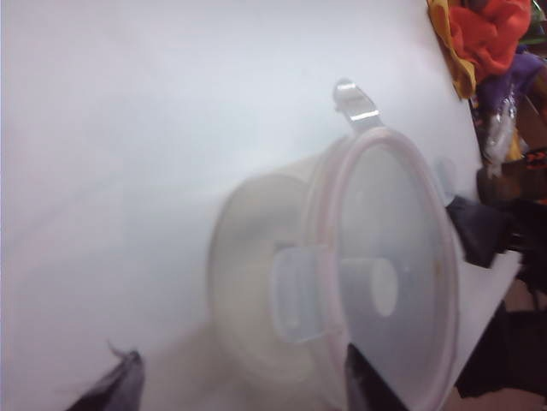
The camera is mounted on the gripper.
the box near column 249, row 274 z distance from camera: 234 mm
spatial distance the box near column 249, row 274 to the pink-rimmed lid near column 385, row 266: 80 mm
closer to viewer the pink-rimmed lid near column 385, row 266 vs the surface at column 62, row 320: The surface at column 62, row 320
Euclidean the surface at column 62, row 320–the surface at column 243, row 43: 197 mm
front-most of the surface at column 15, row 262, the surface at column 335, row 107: The surface at column 15, row 262
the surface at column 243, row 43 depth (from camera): 261 mm
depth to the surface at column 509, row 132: 701 mm
